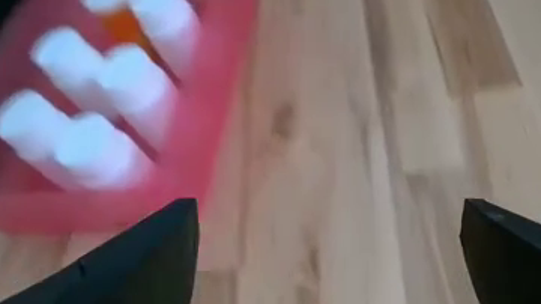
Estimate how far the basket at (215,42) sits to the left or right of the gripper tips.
Left 2.5 in.
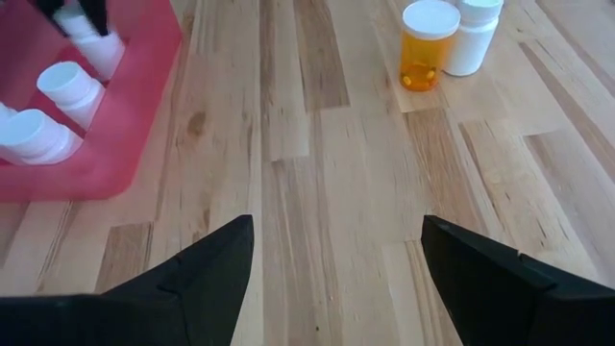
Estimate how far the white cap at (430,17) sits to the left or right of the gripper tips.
Right 3.4 in.
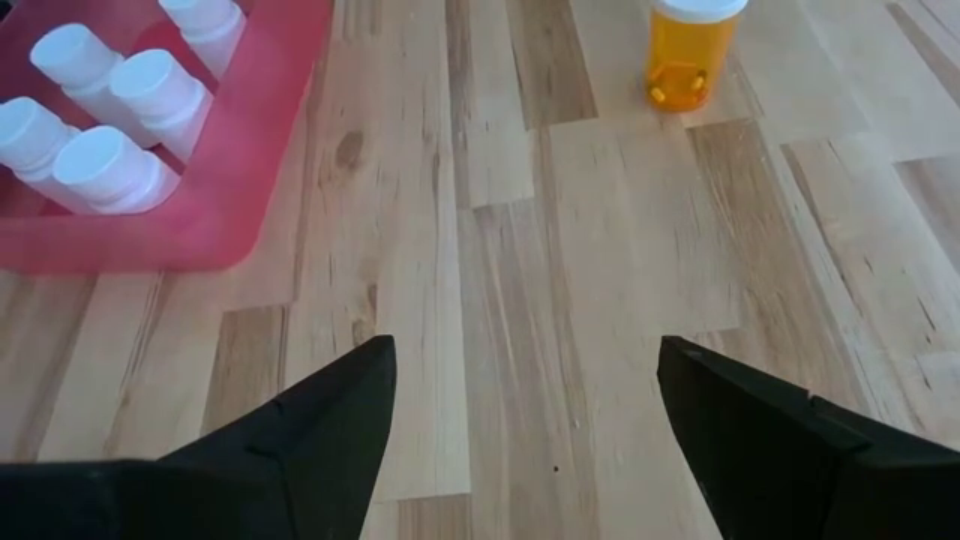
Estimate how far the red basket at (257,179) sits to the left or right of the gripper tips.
Left 5.7 in.
